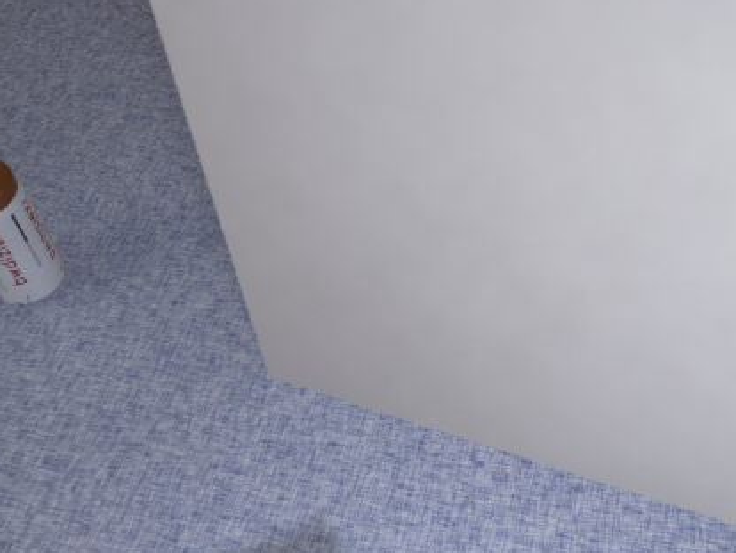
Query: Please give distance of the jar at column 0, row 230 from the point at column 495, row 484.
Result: 422 millimeters
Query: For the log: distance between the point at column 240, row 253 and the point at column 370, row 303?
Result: 93 millimeters
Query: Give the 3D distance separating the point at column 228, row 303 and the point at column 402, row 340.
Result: 222 millimeters
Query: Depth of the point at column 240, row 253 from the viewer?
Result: 655 millimeters
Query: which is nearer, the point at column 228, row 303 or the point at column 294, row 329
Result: the point at column 294, row 329
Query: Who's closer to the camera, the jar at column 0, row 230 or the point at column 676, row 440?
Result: the point at column 676, row 440
